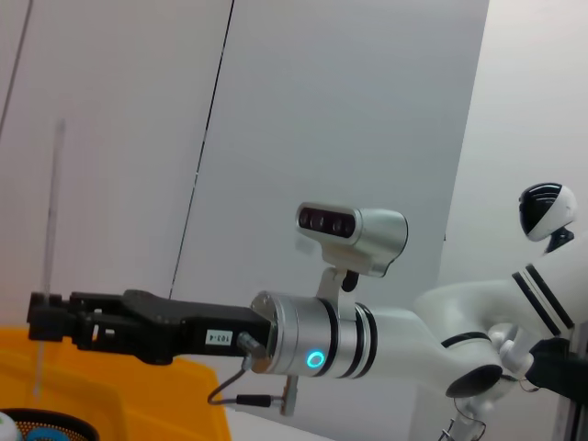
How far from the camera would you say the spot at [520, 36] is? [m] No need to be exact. 2.37 m or so.
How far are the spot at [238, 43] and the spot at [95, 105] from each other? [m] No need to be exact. Just about 0.35 m.
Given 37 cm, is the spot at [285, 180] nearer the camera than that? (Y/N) N
